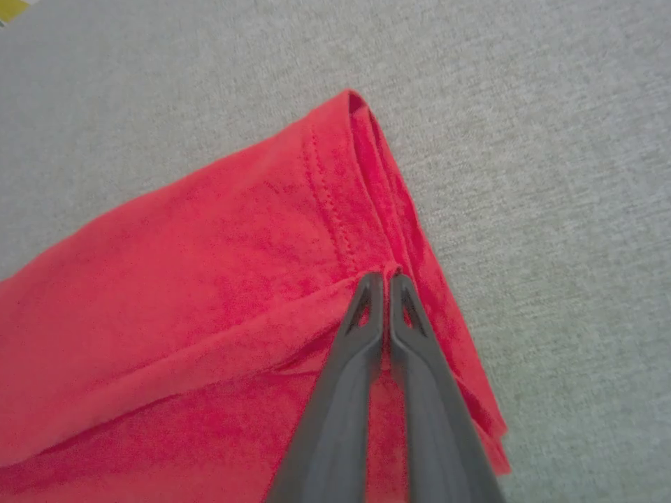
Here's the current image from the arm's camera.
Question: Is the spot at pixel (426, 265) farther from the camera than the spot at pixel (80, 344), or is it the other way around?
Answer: spot at pixel (80, 344)

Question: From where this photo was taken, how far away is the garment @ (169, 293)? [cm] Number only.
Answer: 13

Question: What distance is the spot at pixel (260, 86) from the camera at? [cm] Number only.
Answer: 15

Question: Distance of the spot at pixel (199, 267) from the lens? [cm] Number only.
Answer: 13

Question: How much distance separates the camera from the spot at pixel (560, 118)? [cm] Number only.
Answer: 11

